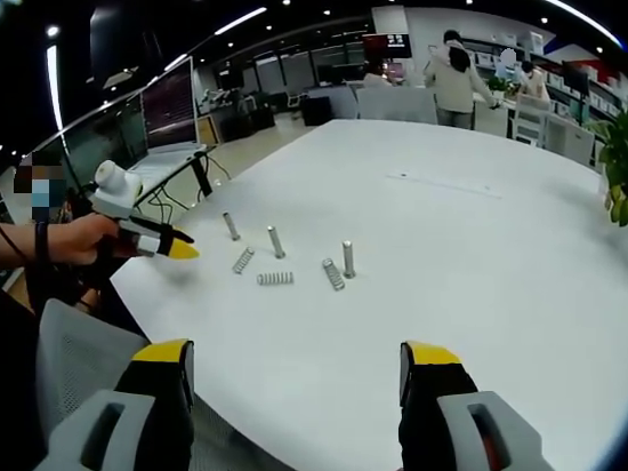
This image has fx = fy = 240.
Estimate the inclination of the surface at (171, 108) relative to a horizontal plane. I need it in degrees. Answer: 77 deg
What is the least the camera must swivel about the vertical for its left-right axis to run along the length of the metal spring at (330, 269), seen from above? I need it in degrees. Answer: 72 deg
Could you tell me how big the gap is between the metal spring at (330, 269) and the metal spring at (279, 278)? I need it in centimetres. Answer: 4.5 centimetres
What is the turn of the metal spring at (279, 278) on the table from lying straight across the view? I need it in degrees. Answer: 5 deg
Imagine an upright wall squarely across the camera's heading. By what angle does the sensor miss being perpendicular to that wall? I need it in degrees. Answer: 52 deg
